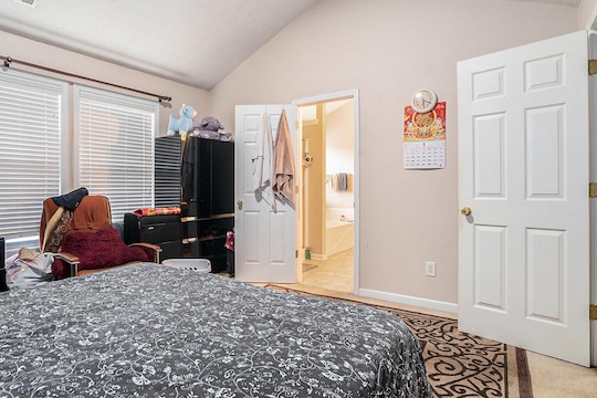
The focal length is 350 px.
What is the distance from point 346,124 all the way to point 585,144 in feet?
15.8

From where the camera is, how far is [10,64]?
2.92 metres

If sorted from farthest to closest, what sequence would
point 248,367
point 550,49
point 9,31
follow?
point 9,31 > point 550,49 > point 248,367

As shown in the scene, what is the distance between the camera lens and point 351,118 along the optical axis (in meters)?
6.85

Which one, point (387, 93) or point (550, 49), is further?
point (387, 93)

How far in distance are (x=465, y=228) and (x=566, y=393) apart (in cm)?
109

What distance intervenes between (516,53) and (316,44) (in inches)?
80.3

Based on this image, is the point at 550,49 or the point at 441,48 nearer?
the point at 550,49

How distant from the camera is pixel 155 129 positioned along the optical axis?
13.6 feet

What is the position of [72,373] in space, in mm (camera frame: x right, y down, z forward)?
(-543, 418, 846)

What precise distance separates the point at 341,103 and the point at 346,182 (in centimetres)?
147

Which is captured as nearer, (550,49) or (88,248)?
(550,49)

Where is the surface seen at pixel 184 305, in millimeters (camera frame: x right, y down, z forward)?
(-441, 409, 1360)

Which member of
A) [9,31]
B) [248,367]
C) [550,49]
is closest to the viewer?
[248,367]

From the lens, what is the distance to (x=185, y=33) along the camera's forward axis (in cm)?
359

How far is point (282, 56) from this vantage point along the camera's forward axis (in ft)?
13.4

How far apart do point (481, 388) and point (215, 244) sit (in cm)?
310

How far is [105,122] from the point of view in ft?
12.1

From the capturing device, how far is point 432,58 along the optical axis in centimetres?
312

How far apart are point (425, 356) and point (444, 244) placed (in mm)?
1169

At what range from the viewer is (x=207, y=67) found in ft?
14.1

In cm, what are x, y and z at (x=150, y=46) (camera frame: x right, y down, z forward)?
(-153, -157, 359)

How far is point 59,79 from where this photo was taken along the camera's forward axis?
3254 mm
